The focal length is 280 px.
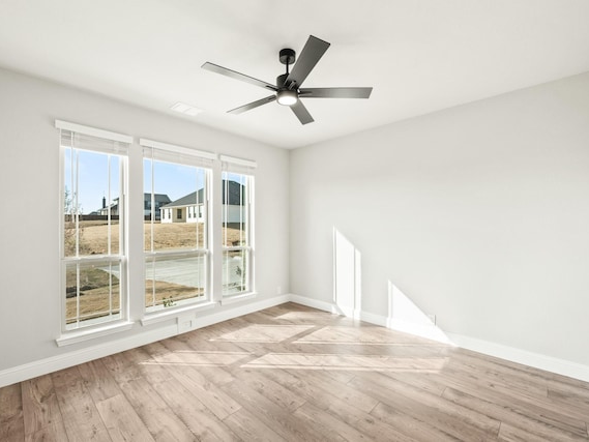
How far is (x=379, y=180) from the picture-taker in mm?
4105

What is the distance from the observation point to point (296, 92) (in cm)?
228

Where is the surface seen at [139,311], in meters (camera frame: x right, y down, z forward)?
(-1.87, 1.09, 3.41)

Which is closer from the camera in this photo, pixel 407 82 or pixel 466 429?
pixel 466 429

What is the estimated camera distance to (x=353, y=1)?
1800 millimetres

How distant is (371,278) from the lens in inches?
164

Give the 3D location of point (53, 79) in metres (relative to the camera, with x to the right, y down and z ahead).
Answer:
(-2.36, -1.39, 2.77)

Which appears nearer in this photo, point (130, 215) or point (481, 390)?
point (481, 390)

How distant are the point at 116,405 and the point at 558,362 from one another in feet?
13.2

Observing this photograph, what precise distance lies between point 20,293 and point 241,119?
2.98 m

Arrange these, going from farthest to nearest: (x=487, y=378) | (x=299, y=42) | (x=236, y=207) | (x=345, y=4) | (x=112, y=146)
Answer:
(x=236, y=207)
(x=112, y=146)
(x=487, y=378)
(x=299, y=42)
(x=345, y=4)

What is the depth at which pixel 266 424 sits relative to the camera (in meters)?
2.08

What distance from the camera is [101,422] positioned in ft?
6.88

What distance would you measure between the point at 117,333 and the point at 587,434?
4274 mm

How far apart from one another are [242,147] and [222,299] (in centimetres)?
240

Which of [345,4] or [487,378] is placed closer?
[345,4]

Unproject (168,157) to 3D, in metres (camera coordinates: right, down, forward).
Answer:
(-1.64, -0.82, 3.67)

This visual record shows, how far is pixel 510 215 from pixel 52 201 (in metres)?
4.74

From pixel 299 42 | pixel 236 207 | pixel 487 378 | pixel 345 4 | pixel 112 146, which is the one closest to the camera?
pixel 345 4

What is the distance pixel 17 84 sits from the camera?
265 cm

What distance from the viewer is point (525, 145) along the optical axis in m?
2.90

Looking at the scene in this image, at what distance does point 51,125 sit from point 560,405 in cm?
522

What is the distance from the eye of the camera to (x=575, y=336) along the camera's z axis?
2.61m
